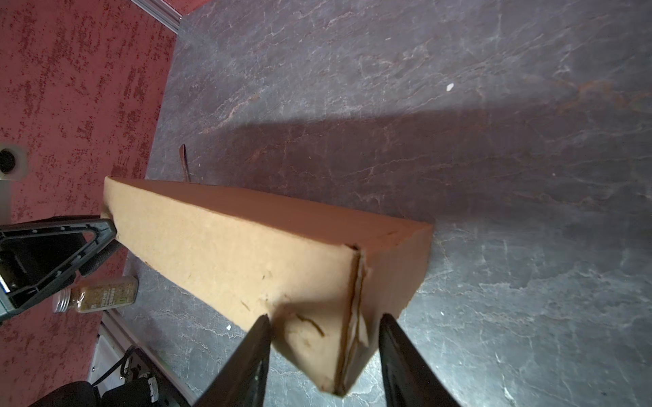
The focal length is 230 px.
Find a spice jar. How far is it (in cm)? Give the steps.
Position in the image: (93, 295)
Edges: (93, 280), (96, 310)
Span in pixels = √((96 − 93)² + (310 − 280)²) = 30 px
True span ≈ 5.6 cm
Depth = focal length × true span / span in pixels = 230 × 5.6 / 30 = 42.9 cm
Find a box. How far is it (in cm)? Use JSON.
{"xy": [315, 265], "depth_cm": 8.3}
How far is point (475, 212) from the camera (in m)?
0.20
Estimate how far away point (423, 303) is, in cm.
21.1
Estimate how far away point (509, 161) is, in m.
0.19
